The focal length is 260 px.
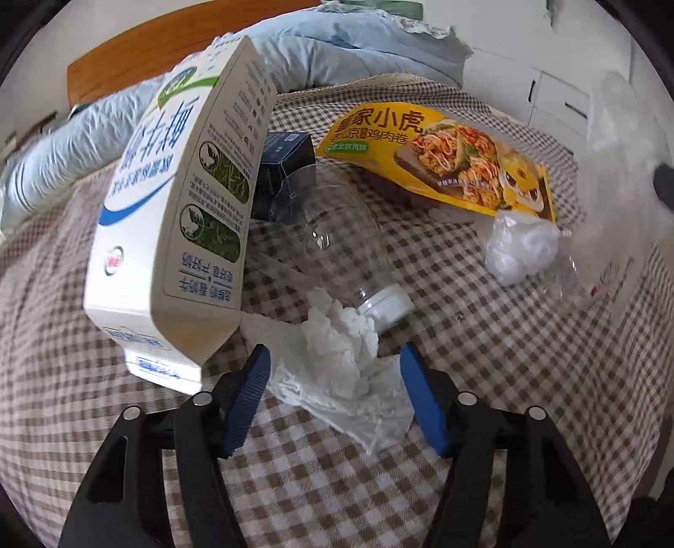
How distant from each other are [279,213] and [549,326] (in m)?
0.212

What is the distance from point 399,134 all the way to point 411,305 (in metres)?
0.142

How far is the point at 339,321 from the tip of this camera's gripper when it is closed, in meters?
0.018

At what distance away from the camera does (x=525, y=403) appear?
10.9 centimetres

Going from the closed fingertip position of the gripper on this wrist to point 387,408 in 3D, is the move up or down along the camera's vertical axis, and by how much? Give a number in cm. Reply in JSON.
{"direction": "down", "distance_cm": 2.8}

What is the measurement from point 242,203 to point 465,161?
16.5 centimetres

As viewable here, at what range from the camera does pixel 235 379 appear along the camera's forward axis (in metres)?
0.085

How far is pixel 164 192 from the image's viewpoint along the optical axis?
0.281 ft

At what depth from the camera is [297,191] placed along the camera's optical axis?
149 millimetres

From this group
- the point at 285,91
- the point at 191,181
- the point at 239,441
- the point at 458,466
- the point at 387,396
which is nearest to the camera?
the point at 458,466

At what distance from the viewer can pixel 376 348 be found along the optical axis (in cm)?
12.9

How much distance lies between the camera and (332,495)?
87 millimetres

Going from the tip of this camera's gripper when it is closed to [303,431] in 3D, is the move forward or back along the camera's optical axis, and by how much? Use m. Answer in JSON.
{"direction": "back", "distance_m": 0.020}

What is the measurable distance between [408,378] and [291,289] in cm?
9.8

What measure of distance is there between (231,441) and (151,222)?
0.285ft

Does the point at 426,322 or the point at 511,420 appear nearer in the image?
the point at 511,420

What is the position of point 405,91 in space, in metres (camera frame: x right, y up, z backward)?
(0.159, 0.427, -0.443)

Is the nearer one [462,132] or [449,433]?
[449,433]

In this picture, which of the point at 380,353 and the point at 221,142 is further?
the point at 380,353

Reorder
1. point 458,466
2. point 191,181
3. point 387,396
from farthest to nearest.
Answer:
1. point 387,396
2. point 191,181
3. point 458,466

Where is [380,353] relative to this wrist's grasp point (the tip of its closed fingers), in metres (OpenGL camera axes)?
(0.026, -0.004, -0.010)

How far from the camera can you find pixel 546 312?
0.503ft

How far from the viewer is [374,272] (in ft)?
0.473

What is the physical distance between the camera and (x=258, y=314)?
6.15 inches

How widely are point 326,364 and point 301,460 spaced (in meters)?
0.052

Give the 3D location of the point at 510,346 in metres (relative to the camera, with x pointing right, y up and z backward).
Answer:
(0.116, -0.041, -0.138)

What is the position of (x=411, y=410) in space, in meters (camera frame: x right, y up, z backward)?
(0.039, -0.064, -0.116)
